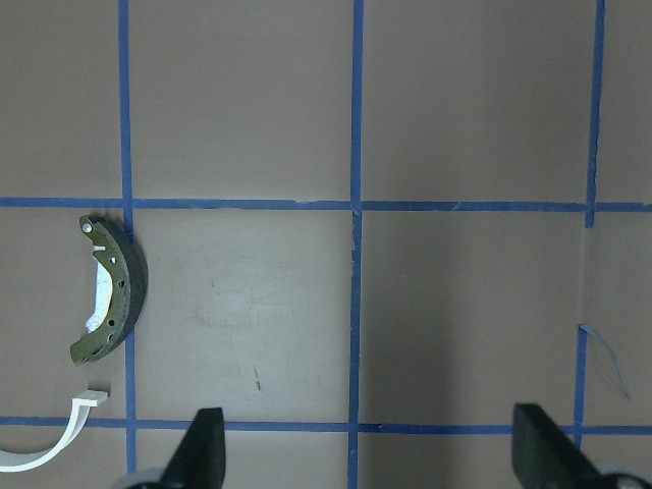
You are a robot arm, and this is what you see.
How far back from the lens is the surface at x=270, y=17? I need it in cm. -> approx. 47.8 cm
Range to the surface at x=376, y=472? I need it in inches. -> approx. 20.1 in
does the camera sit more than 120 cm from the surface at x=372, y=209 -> no
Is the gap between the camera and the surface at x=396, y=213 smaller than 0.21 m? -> no
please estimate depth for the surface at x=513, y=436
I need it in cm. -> approx. 14.5 cm
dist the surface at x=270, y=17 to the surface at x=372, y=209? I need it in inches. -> approx. 8.6 in
